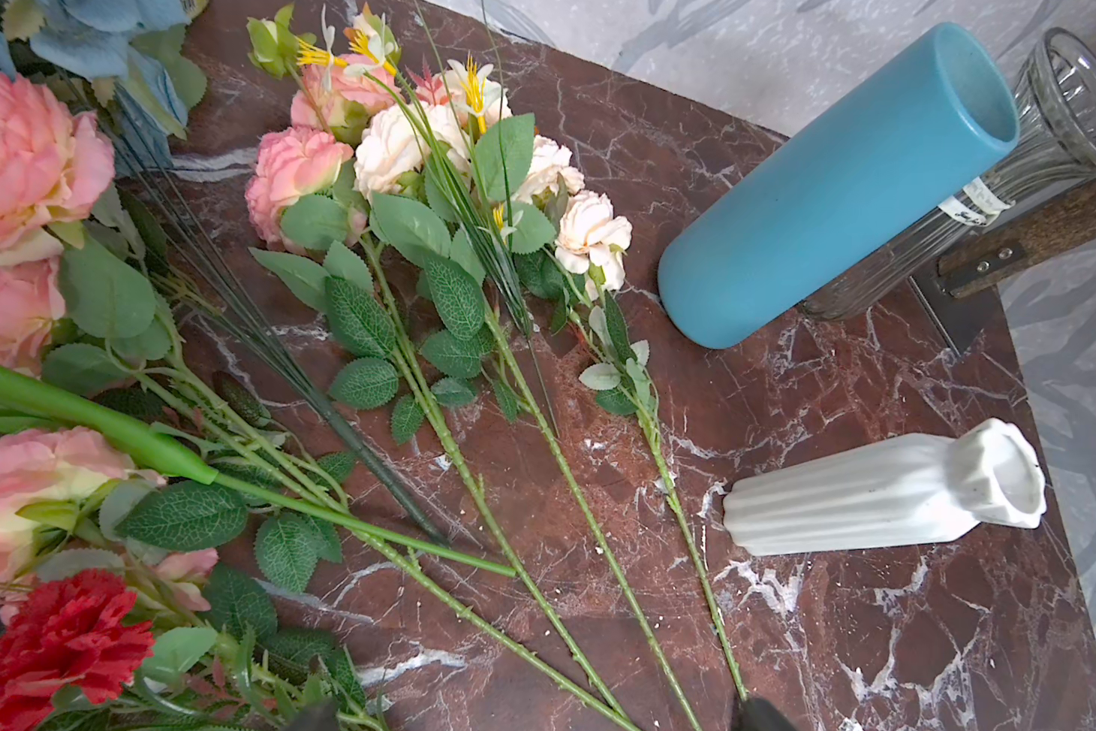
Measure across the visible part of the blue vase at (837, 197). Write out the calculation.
Real size ≈ 8.3 cm
Edges: (792, 138), (877, 248)
Size in the image = √((877 − 792)² + (248 − 138)²) = 139 px
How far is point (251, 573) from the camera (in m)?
0.273
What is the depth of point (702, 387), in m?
0.430
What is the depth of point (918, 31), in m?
0.490
